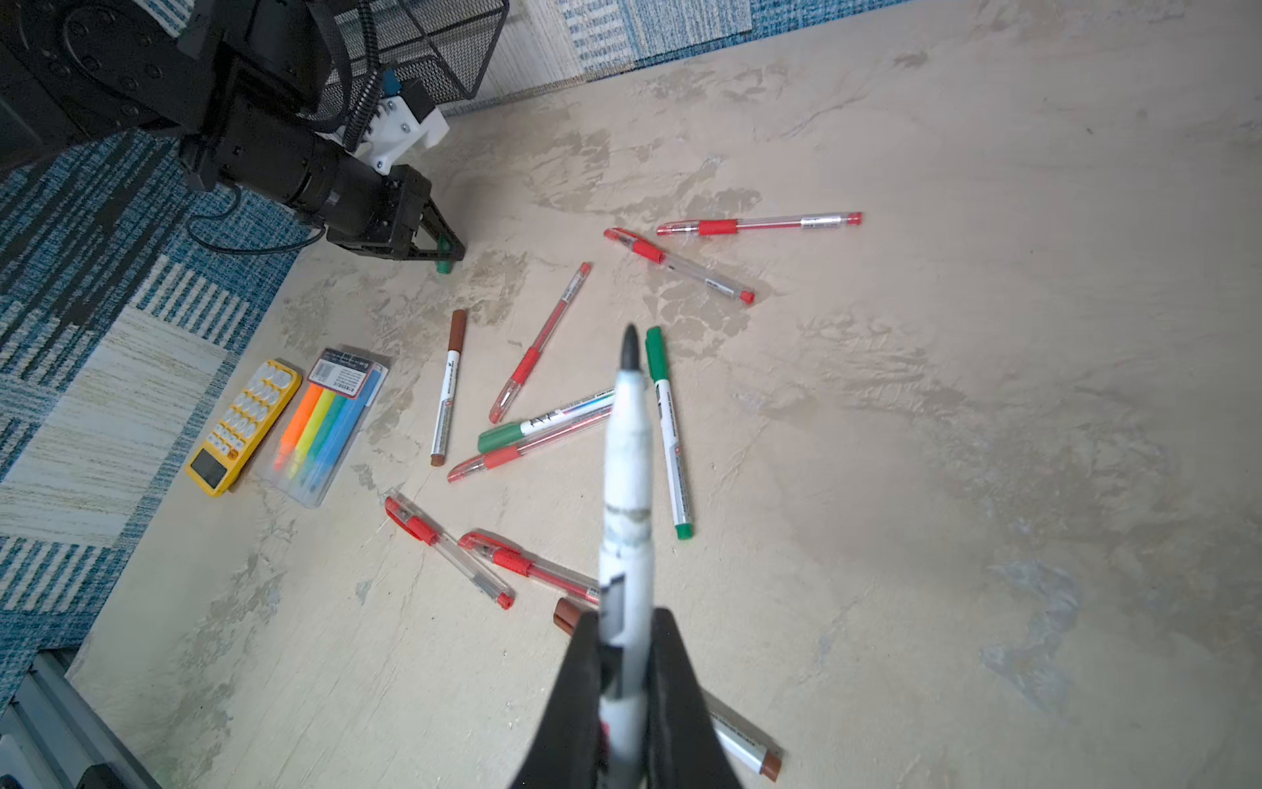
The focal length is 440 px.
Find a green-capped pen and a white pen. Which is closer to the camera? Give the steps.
Green-capped pen: at (654, 343), depth ≈ 32.8 cm
White pen: at (628, 439), depth ≈ 8.4 cm
Comparison: 8.4 < 32.8
Closer: white pen
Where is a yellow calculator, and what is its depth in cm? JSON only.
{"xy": [243, 425], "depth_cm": 48.8}
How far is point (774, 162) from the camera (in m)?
0.363
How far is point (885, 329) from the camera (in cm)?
27.7
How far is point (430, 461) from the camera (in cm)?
38.2
